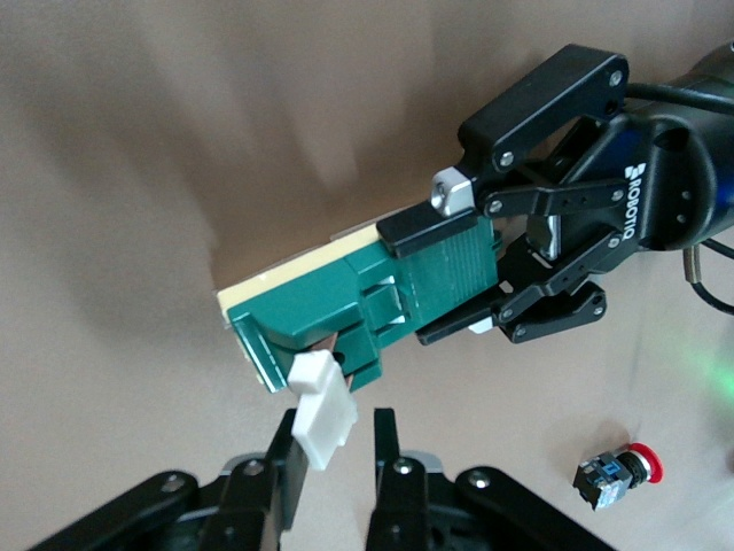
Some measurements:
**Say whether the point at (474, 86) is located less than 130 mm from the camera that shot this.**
Nope

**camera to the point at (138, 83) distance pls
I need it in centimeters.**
14 cm

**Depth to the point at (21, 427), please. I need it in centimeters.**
18 cm

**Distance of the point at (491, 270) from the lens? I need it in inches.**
8 in

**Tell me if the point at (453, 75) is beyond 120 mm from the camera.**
Yep

